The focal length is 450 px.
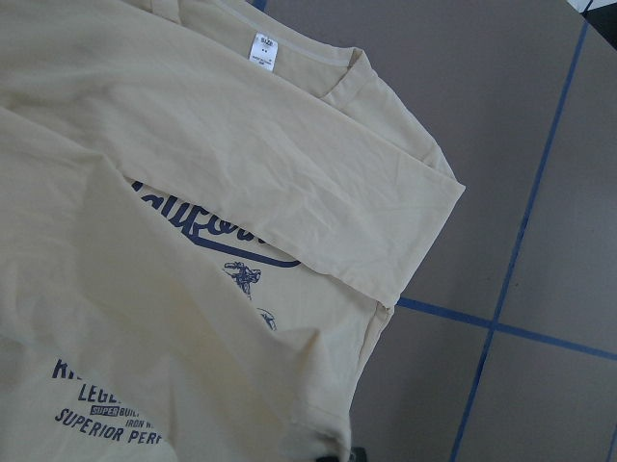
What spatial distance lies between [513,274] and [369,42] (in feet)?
1.098

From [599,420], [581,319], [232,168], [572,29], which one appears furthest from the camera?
[599,420]

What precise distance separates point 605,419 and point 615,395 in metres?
0.043

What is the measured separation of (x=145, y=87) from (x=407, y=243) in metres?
0.277

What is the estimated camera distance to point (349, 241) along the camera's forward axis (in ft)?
1.370

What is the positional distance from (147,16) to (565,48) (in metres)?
0.493

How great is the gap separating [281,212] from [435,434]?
0.339 m

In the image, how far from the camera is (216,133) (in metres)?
0.347

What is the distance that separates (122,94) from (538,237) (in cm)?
50.6

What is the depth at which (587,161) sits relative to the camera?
60.3cm

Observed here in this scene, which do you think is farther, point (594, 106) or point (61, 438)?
point (594, 106)

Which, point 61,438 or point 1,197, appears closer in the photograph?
point 1,197

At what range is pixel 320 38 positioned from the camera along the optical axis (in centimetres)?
38.3

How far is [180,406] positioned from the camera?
24.1cm

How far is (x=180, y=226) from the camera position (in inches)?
13.51

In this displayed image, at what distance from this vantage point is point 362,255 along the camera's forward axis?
42.5 cm

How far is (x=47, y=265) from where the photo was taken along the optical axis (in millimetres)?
274

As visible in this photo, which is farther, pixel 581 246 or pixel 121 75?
pixel 581 246

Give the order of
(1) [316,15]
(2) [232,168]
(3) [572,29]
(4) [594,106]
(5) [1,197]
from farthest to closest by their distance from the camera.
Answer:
1. (4) [594,106]
2. (3) [572,29]
3. (1) [316,15]
4. (2) [232,168]
5. (5) [1,197]

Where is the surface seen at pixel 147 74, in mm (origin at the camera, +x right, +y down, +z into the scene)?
(-114, -113, 319)

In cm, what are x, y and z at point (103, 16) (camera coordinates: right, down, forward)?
(-13.8, -14.6, 30.0)

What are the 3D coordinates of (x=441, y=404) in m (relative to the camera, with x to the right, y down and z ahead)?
(0.154, 0.200, 0.523)

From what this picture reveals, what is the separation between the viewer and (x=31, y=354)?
0.304 meters
